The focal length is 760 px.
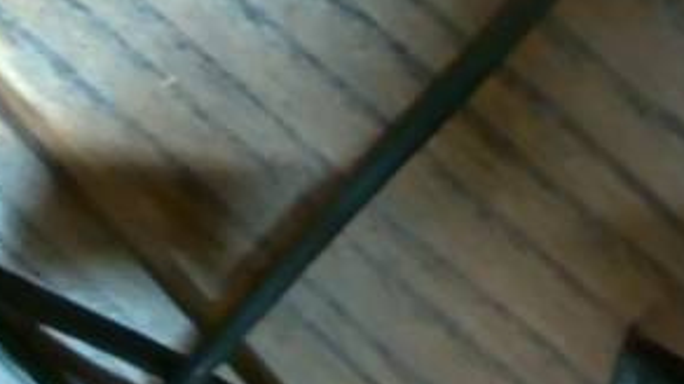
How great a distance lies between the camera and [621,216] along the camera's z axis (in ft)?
0.314

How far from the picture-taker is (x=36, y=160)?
102 millimetres

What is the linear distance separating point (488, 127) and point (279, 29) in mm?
28

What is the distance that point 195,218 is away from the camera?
4.03 inches

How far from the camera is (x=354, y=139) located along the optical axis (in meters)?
0.096

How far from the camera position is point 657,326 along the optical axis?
3.98 inches

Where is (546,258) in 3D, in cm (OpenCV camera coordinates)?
(2.5, 0.8, 9.9)

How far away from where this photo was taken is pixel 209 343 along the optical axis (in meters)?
0.109

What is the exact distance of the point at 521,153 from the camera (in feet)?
0.308

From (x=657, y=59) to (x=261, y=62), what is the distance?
4.5cm

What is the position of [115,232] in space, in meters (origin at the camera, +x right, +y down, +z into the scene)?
(-0.032, 0.006, 0.105)

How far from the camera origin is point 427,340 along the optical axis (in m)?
0.106

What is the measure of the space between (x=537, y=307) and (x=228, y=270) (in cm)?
4.0

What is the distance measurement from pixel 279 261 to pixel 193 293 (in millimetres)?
14

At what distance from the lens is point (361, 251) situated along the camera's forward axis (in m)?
0.102

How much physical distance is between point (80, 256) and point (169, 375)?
0.84 inches

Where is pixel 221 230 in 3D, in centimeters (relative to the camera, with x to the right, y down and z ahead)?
(-1.6, 0.5, 10.3)
